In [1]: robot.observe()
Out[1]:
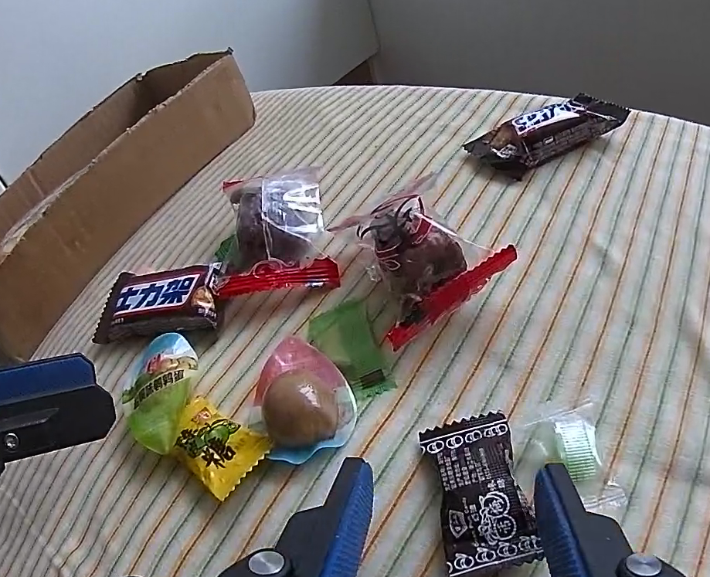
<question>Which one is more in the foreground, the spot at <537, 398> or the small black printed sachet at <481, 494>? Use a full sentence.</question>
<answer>Of the spot at <537, 398> and the small black printed sachet at <481, 494>, the camera is closer to the small black printed sachet at <481, 494>.</answer>
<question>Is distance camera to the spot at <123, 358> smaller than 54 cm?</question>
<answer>Yes.</answer>
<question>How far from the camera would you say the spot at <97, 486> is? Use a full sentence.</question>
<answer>Along the camera's viewing axis, the spot at <97, 486> is 17.4 cm out.</answer>
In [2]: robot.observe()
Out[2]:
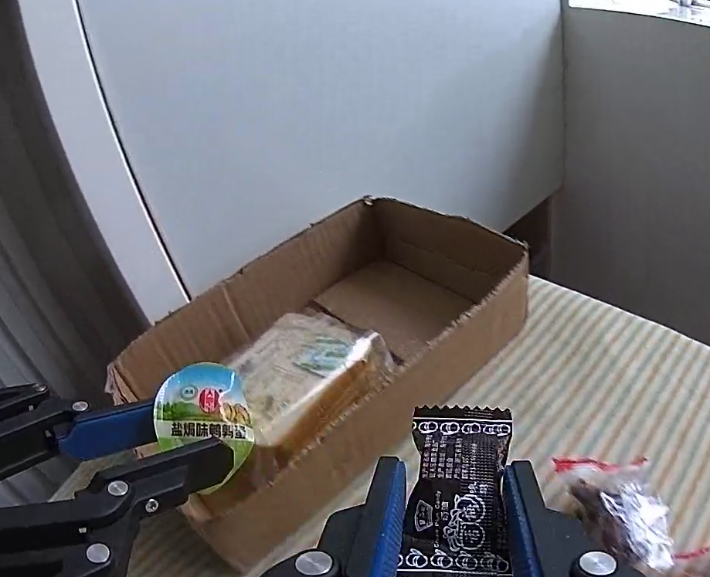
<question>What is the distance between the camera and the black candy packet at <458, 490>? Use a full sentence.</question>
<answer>The depth of the black candy packet at <458, 490> is 11.3 cm.</answer>
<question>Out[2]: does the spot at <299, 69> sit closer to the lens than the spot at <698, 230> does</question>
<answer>Yes.</answer>
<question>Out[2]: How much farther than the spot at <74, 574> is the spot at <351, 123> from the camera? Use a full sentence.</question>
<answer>Behind the spot at <74, 574>, at a greater camera distance, sits the spot at <351, 123>, by 34.4 cm.</answer>
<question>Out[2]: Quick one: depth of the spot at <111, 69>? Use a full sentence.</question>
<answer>The camera sees the spot at <111, 69> at a depth of 27.2 cm.</answer>
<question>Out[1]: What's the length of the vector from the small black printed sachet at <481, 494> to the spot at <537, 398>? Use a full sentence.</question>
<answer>Measured in 3D, the distance from the small black printed sachet at <481, 494> to the spot at <537, 398> is 4.2 cm.</answer>
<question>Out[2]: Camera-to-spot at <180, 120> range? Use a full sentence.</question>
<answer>Measured from the camera, the spot at <180, 120> is 32.3 cm away.</answer>
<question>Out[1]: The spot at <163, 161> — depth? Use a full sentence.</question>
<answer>The spot at <163, 161> sits 30.4 cm from the camera.</answer>
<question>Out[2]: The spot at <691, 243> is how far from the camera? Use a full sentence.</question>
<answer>The z-distance from the camera to the spot at <691, 243> is 60.1 cm.</answer>
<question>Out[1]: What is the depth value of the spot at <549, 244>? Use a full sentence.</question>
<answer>The picture puts the spot at <549, 244> at a depth of 18.8 cm.</answer>
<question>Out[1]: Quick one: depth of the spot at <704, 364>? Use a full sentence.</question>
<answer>The distance from the camera to the spot at <704, 364> is 13.0 cm.</answer>
